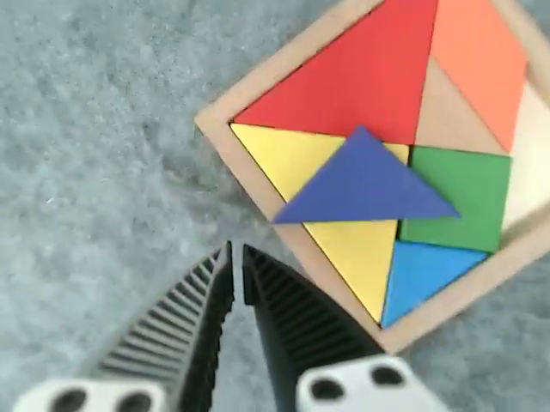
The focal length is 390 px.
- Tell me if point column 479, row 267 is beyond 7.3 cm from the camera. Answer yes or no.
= yes
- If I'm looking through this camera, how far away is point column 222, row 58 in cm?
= 16.1
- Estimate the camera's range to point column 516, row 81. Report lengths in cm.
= 14.4
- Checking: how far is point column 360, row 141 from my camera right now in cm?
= 14.7
